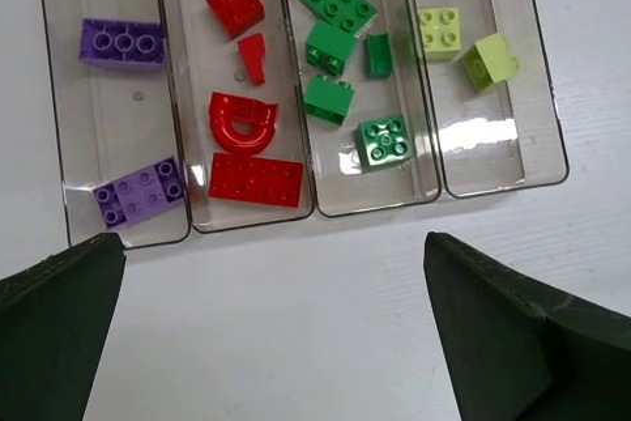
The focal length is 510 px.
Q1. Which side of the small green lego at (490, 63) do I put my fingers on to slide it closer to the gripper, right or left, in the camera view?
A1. Right.

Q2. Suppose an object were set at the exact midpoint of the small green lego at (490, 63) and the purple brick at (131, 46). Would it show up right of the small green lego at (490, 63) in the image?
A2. No.

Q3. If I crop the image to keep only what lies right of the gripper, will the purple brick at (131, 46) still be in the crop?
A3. No.

